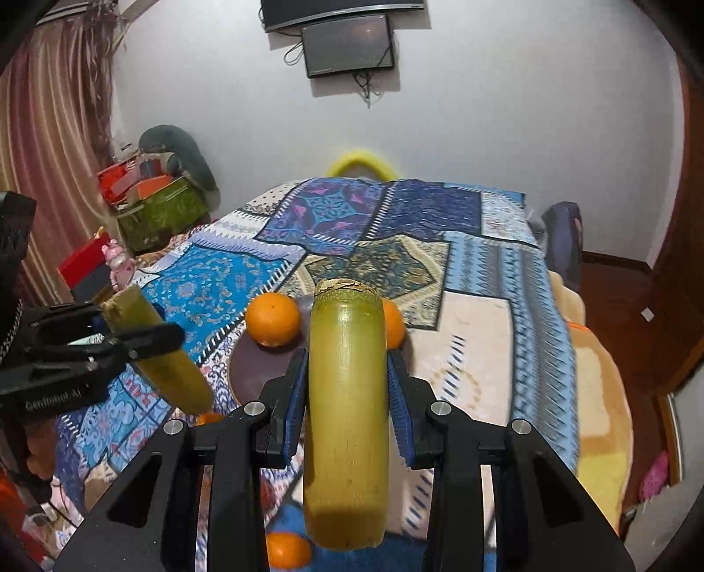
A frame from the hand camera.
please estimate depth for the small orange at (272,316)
~11 inches
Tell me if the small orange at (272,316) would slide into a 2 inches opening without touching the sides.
nope
